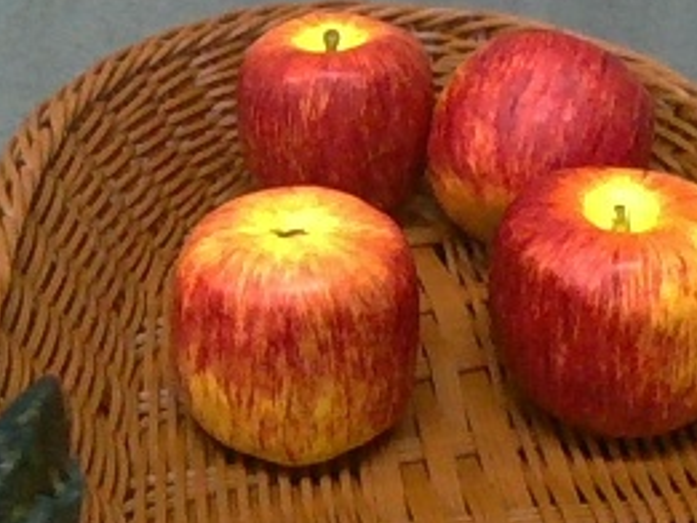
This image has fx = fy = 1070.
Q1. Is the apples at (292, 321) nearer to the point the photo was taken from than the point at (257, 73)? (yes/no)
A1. Yes.

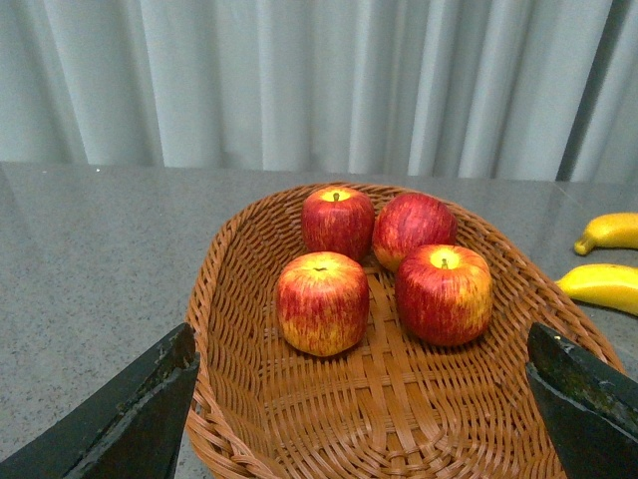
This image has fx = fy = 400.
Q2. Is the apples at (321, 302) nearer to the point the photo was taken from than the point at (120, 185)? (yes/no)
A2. Yes.

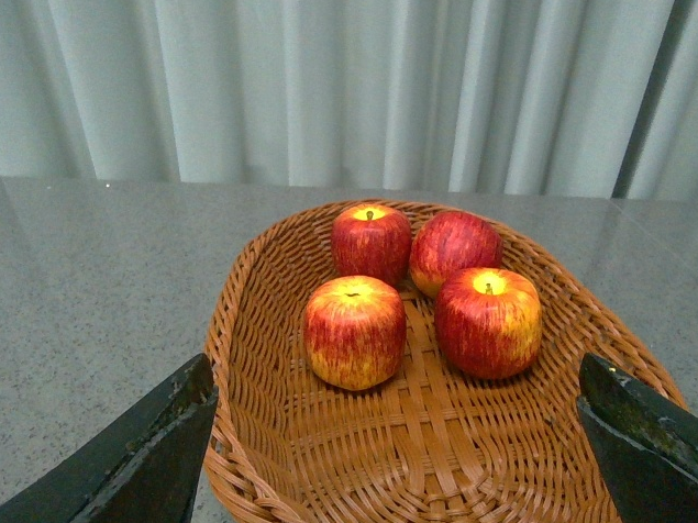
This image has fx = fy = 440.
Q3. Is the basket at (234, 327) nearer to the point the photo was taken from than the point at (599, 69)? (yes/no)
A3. Yes.

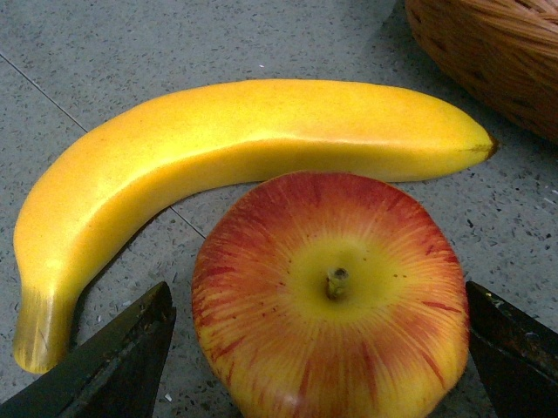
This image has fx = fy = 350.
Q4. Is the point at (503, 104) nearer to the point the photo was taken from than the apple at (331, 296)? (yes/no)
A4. No.

